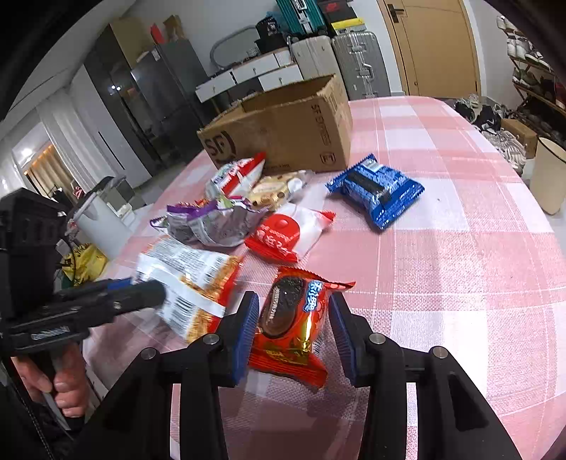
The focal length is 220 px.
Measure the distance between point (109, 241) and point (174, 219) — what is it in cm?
69.4

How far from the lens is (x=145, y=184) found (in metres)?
2.979

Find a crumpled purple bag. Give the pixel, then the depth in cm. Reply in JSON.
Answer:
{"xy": [212, 223], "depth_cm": 20.4}

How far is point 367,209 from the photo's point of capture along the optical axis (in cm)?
20.7

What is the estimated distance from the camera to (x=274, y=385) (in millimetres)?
139

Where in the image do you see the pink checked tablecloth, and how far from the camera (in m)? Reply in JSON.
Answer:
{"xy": [442, 265], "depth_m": 0.151}

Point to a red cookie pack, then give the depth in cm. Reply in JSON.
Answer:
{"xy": [294, 318], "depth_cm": 10.5}

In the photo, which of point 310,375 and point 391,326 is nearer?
point 310,375

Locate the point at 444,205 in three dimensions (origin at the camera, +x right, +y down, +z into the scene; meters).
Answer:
(0.164, -0.040, 0.188)

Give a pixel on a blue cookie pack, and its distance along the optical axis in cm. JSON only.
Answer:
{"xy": [375, 191], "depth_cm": 19.7}

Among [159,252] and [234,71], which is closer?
[159,252]

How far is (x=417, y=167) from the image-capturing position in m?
0.238

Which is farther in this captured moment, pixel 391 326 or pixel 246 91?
pixel 246 91

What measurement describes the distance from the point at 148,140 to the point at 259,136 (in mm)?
3230

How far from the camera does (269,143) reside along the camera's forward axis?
0.915 ft

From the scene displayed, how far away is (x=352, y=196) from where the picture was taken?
22.2 cm

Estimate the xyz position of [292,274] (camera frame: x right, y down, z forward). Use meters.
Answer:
(0.000, 0.018, 0.123)

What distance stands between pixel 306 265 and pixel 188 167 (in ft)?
1.913

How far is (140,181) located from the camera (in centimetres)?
299.5

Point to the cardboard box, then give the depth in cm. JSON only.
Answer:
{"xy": [283, 131], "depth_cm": 25.8}

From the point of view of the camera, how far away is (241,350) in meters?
0.075

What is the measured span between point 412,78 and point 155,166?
3.726 m
